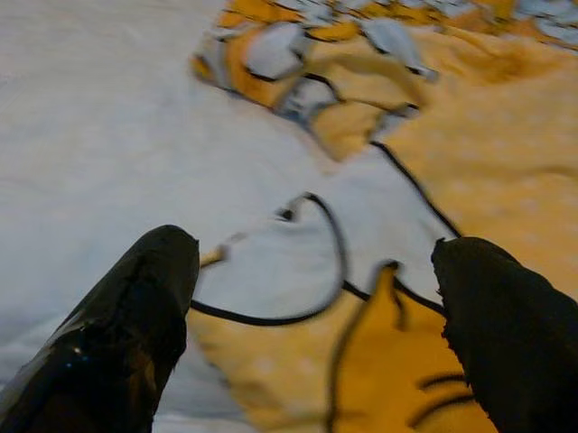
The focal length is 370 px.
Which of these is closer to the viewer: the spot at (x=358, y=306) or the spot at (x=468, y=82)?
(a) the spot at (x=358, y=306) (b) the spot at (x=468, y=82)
a
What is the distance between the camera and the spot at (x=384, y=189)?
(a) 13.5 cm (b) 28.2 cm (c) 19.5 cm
b
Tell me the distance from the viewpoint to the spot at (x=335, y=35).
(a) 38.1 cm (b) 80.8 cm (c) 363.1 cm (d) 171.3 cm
a
